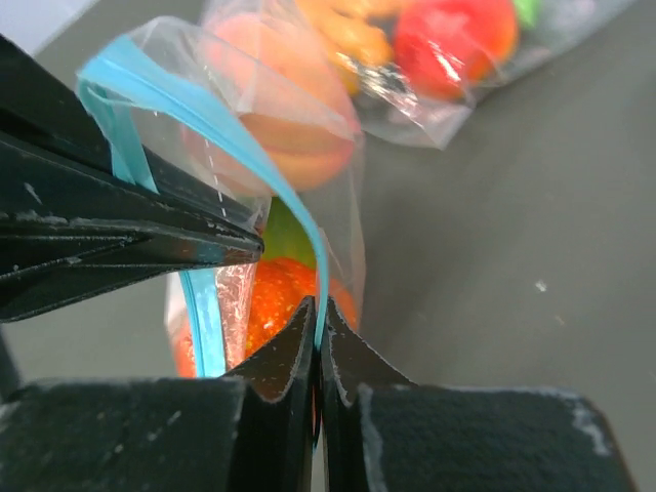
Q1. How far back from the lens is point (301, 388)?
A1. around 3 in

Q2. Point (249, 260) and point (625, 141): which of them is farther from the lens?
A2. point (625, 141)

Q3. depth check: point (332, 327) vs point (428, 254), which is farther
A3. point (428, 254)

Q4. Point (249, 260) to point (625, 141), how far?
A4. around 10 in

